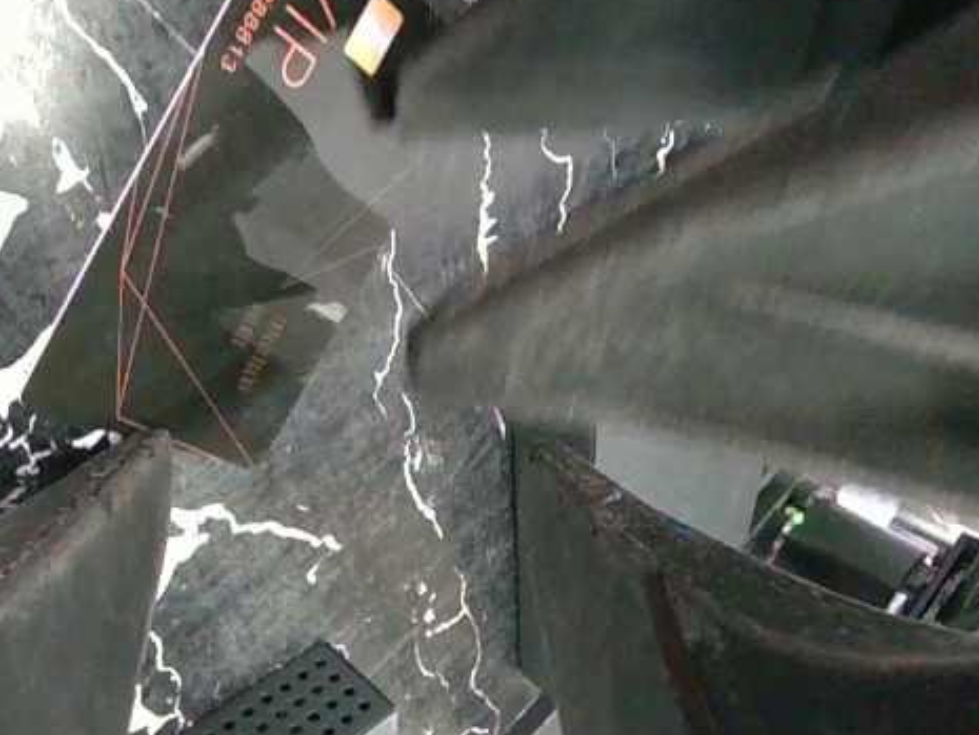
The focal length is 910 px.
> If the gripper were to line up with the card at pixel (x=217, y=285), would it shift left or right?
It's left for the card at pixel (x=217, y=285).
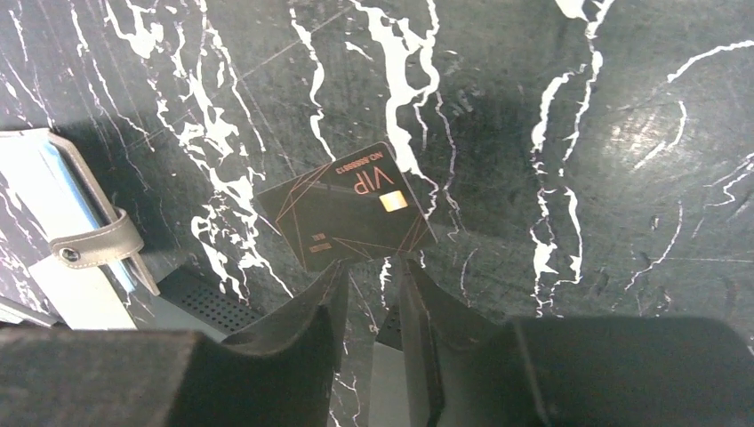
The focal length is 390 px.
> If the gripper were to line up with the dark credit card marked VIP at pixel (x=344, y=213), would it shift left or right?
It's left for the dark credit card marked VIP at pixel (x=344, y=213).
